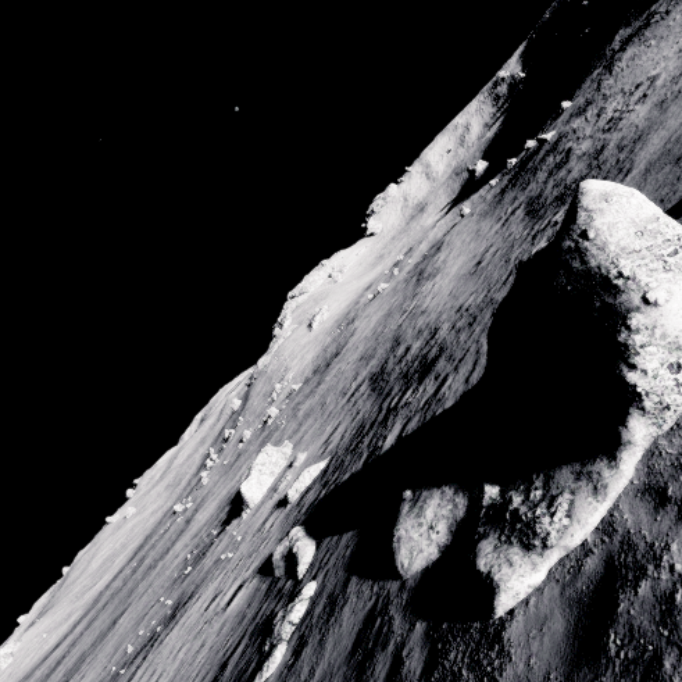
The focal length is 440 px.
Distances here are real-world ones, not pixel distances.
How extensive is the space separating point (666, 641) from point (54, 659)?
77326mm

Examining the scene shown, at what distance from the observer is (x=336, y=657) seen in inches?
362

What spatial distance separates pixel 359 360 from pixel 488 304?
25159mm

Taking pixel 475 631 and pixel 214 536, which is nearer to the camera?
pixel 475 631

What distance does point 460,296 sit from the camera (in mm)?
29083

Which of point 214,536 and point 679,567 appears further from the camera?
point 214,536

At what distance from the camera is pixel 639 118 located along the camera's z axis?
24101 millimetres

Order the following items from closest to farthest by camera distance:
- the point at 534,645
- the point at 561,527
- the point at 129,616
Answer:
the point at 534,645
the point at 561,527
the point at 129,616

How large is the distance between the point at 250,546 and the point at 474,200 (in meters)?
70.7

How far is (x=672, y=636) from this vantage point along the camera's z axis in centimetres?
386

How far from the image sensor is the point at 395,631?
8009 mm

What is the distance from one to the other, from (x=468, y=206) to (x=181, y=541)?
68.2 metres

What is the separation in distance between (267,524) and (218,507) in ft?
85.0

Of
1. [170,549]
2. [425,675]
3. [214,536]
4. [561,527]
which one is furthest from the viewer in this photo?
[170,549]

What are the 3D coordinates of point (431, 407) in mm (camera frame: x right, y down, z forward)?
(3383, 2494, 16167)

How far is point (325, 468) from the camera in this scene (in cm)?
2412

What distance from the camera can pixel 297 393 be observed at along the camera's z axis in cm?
6979

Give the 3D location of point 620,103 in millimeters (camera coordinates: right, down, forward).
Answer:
(20881, -17624, 32694)

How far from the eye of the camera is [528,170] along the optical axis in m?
45.2

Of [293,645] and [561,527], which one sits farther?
[293,645]

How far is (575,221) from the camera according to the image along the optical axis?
728 cm

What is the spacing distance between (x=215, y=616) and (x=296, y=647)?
11.5 meters

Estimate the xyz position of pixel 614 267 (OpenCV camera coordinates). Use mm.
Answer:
(4186, -1112, 6586)
